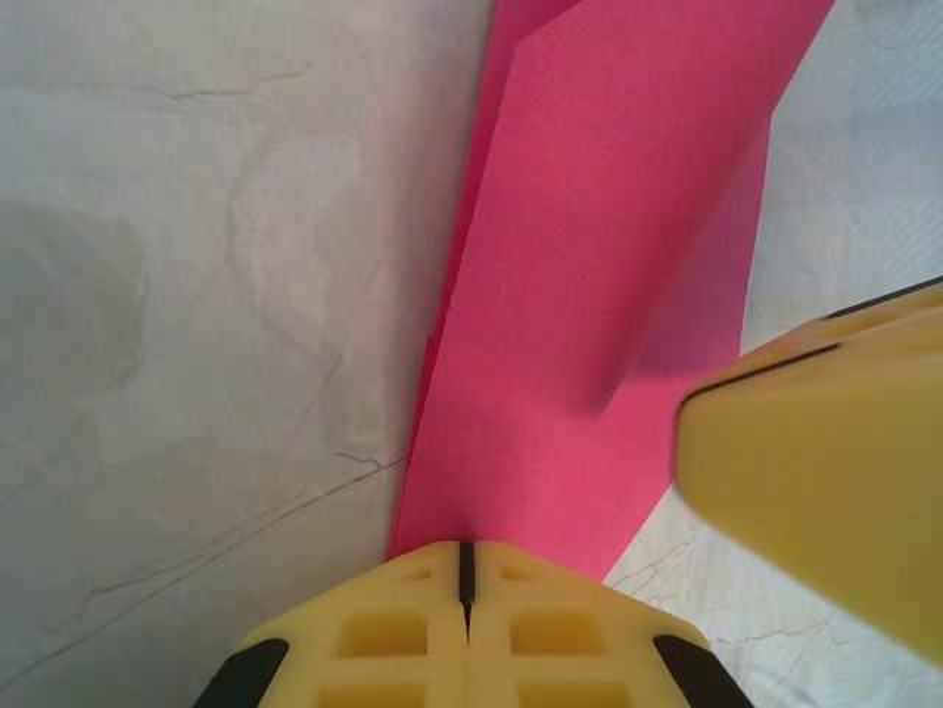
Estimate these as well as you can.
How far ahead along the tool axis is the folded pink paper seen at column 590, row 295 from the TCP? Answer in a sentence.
It's 3.4 centimetres.
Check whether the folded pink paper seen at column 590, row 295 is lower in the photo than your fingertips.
No.
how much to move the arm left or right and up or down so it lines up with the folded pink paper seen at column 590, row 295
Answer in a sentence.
You'd go 2.3 centimetres right and 3.5 centimetres up.
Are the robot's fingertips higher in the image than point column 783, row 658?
Yes.
